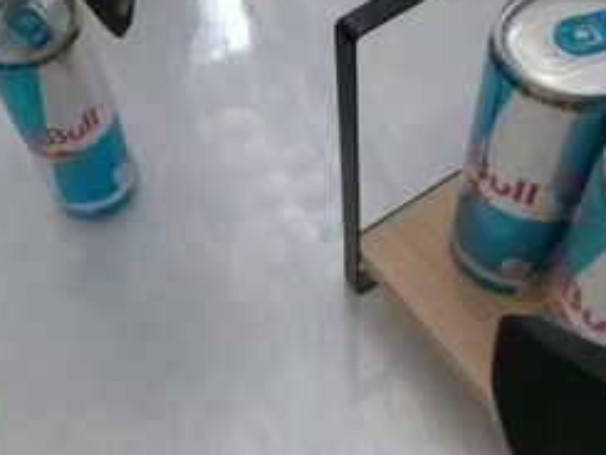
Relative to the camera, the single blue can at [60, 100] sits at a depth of 362 mm.
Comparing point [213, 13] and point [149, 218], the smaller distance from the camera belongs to point [149, 218].
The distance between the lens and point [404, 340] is 404 mm.
